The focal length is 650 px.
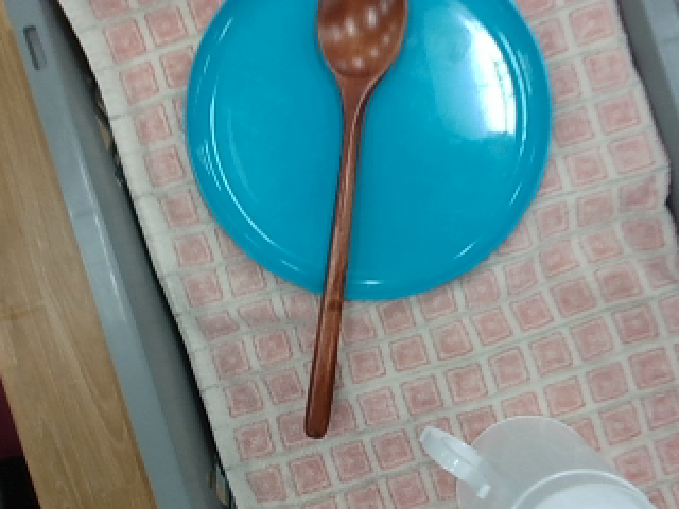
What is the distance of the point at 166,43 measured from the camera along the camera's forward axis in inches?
12.89

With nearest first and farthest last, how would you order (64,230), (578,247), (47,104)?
(47,104) < (578,247) < (64,230)

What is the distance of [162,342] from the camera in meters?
0.322

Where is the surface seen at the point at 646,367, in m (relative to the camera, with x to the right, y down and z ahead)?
(0.145, 0.056, 0.321)

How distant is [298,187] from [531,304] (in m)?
0.132

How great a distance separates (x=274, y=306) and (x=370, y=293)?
0.160 feet

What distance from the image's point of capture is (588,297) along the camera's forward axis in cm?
32.7

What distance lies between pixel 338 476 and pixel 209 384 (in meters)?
0.080

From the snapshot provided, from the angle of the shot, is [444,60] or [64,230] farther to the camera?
[64,230]

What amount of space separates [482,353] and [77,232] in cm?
20.1

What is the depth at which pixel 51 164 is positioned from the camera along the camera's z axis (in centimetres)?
41.9

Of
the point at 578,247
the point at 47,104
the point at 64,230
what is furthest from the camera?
the point at 64,230

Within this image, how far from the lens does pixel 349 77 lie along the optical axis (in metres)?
0.312

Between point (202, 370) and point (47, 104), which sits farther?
point (202, 370)

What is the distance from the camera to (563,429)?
12.40 inches

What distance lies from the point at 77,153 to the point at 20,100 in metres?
0.150

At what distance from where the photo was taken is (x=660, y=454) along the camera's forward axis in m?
0.323

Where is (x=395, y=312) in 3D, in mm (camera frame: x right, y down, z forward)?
(23, 30, 328)

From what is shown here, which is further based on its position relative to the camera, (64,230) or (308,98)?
(64,230)

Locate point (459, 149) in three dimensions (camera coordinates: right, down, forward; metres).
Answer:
(0.054, -0.051, 0.319)

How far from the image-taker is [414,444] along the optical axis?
0.325 metres

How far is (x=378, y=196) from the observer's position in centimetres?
32.1

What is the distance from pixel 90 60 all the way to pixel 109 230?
86mm
